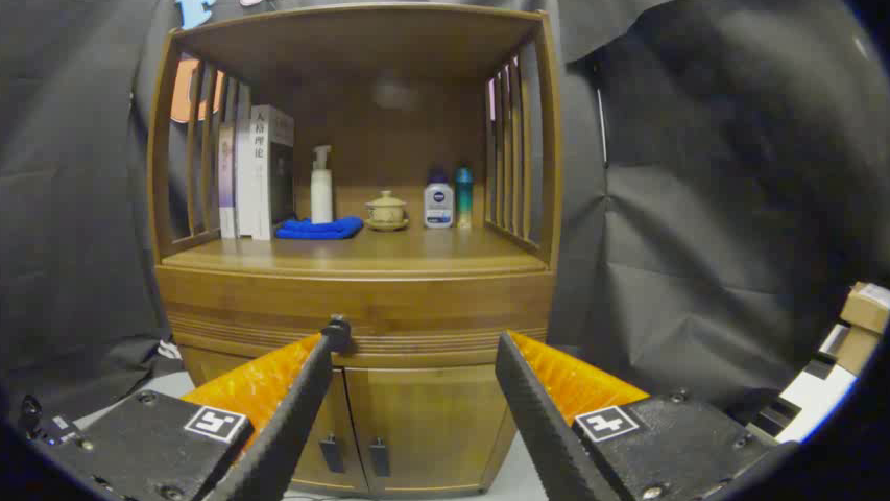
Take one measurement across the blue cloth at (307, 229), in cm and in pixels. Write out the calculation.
Real size ≈ 15.5 cm
Edge pixels: (277, 231), (361, 226)
Size in pixels = sqrt((361 - 277)^2 + (231 - 226)^2) = 84 px
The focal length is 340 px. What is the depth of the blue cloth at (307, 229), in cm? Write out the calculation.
Depth = focal length * real size / size in pixels = 340 * 15.5 / 84 = 62.7 cm
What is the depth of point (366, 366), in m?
0.386
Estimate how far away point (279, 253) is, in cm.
46.2
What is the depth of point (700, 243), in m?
0.592
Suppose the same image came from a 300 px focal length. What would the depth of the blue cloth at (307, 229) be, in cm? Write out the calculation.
Depth = focal length * real size / size in pixels = 300 * 15.5 / 84 = 55.4 cm
